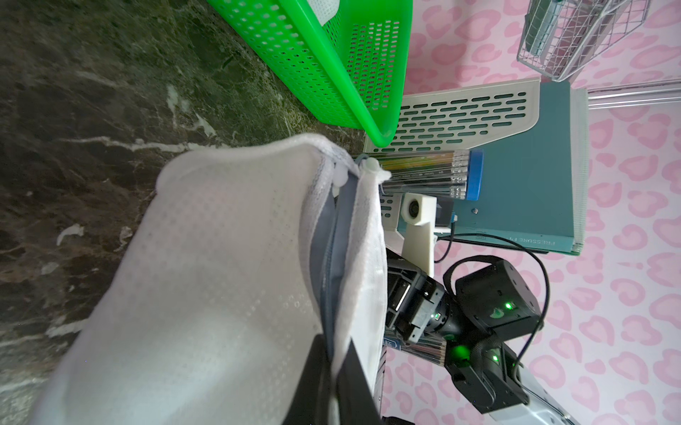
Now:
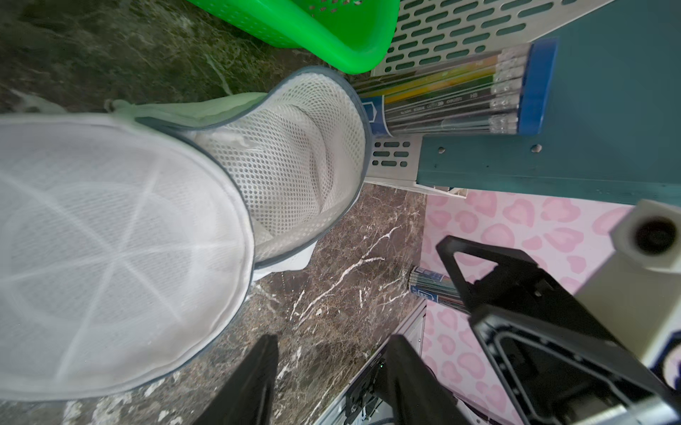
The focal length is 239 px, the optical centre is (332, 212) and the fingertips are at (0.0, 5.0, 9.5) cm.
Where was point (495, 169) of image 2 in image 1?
[451, 222]
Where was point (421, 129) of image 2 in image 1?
[407, 190]
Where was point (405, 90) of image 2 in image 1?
[397, 164]
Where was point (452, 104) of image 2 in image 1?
[428, 176]
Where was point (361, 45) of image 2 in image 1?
[383, 131]
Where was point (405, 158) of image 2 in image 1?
[389, 211]
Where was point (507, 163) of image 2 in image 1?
[459, 219]
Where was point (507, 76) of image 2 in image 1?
[459, 164]
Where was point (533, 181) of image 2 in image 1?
[475, 231]
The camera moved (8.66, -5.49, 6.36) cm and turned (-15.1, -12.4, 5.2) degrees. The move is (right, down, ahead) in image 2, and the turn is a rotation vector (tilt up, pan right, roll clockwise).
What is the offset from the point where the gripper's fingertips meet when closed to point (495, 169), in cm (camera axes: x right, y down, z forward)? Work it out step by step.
Same point in image 1: (451, 222)
Lens distortion: small
With the camera's turn undone = (451, 222) rotated by (15.1, 12.4, -5.2) degrees = (528, 139)
Disparity in x = 528 − 495 = 33 px
Pixels from centre = 528 − 332 = 196 px
Depth = (focal length × move right − pixels from centre × move ahead) ÷ disparity = (239 × 8.66 − 196 × 6.36) ÷ 33 = (2069.74 − 1246.56) ÷ 33 = 823.18 ÷ 33 = 24.9 cm
Right of the camera ≈ 17.1 cm
Down from the camera ≈ -4.1 cm
From the fingertips = (right, down, depth) − fingertips = (17.1, -4.1, 24.9) − (0.0, 5.0, 9.5) = (17.1, -9.1, 15.4) cm
If I closed now, would that point be between the fingertips? no
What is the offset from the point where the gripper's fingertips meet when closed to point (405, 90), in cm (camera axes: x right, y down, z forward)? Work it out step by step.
Same point in image 1: (397, 164)
Lens distortion: small
With the camera's turn undone = (397, 164) rotated by (15.1, 12.4, -5.2) degrees = (459, 75)
Disparity in x = 459 − 405 = 54 px
Pixels from centre = 459 − 332 = 127 px
Depth = (focal length × move right − pixels from centre × move ahead) ÷ disparity = (239 × 8.66 − 127 × 6.36) ÷ 54 = (2069.74 − 807.72) ÷ 54 = 1262.02 ÷ 54 = 23.4 cm
Right of the camera ≈ 7.2 cm
Down from the camera ≈ -11.1 cm
From the fingertips = (right, down, depth) − fingertips = (7.2, -11.1, 23.4) − (0.0, 5.0, 9.5) = (7.2, -16.1, 13.9) cm
If I closed now, would that point be between the fingertips? no
